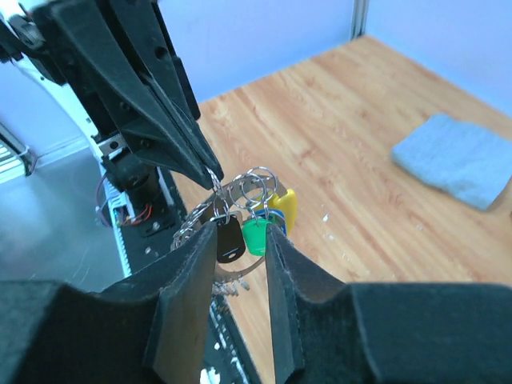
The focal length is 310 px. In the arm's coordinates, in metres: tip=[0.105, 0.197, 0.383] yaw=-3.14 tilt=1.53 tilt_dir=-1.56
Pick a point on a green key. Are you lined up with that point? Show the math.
Green key: at (253, 228)
Going straight down, the gripper lands at: (281, 365)
Error right in the picture ≈ 0.001 m
Error up in the picture ≈ 0.026 m
Picture right, in the arm's axes = (cos(yaw), sin(yaw)) = (cos(-3.14), sin(-3.14)) = (-1.000, -0.002)
Picture up, in the arm's axes = (-sin(yaw), cos(yaw)) = (0.002, -1.000)
Move = error right · picture right + error up · picture up = 0.001 · (-1.000, -0.002) + 0.026 · (0.002, -1.000) = (-0.001, -0.026) m
Target = tip + move = (0.105, 0.197) + (-0.001, -0.026) = (0.104, 0.171) m
Distance to move = √((-0.001)² + (-0.026)²) = 0.026 m
Lined up (within 0.02 m)? 0.026 ≥ 0.02, so no
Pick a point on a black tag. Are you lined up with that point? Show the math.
Black tag: at (230, 240)
Going straight down, the gripper lands at: (281, 365)
Error right in the picture ≈ -0.014 m
Error up in the picture ≈ 0.018 m
Picture right, in the arm's axes = (cos(yaw), sin(yaw)) = (cos(-3.14), sin(-3.14)) = (-1.000, -0.002)
Picture up, in the arm's axes = (-sin(yaw), cos(yaw)) = (0.002, -1.000)
Move = error right · picture right + error up · picture up = -0.014 · (-1.000, -0.002) + 0.018 · (0.002, -1.000) = (0.014, -0.018) m
Target = tip + move = (0.105, 0.197) + (0.014, -0.018) = (0.119, 0.179) m
Distance to move = √(0.014² + (-0.018)²) = 0.023 m
Lined up (within 0.02 m)? 0.023 ≥ 0.02, so no
